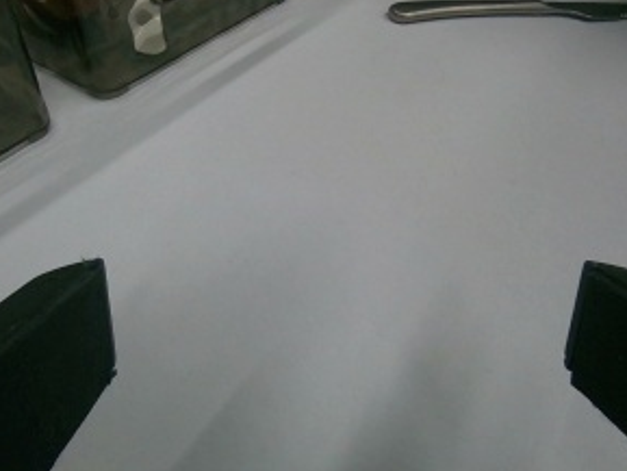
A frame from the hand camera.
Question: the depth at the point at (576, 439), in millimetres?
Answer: 133 mm

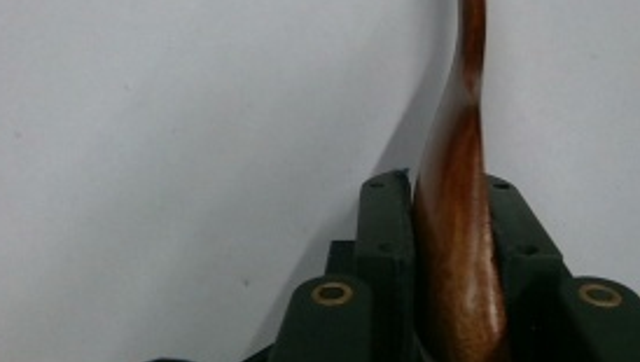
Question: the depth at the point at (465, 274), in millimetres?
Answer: 73 mm

